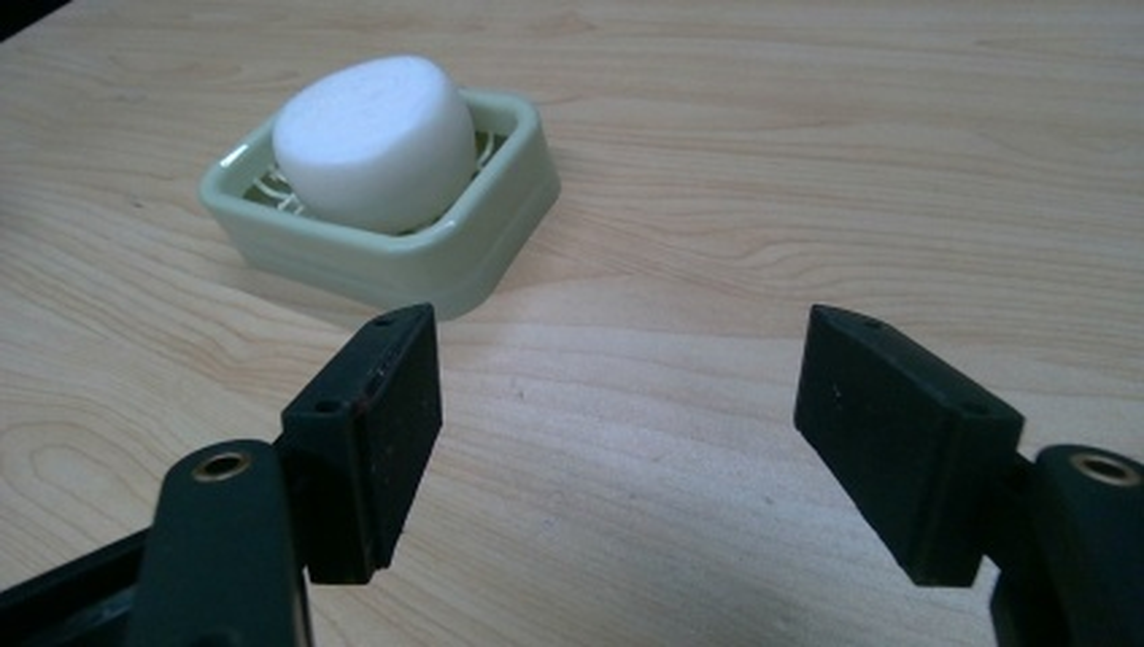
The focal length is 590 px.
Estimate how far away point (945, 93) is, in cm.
22.5
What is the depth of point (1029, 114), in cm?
21.0
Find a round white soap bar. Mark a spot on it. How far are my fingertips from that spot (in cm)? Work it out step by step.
Where the fingertips would meet: at (617, 357), depth ≈ 11.2 cm
Round white soap bar: at (376, 146), depth ≈ 18.2 cm
Ahead = object depth − fingertip depth = 18.2 − 11.2 = 7.0 cm
Right of the fingertips ≈ -6.9 cm
Down from the fingertips ≈ -6.1 cm
Straight-line distance = √(ahead² + right² + down²) = √(7.0² + (-6.9)² + (-6.1)²) = 11.6 cm
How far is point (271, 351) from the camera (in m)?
0.205
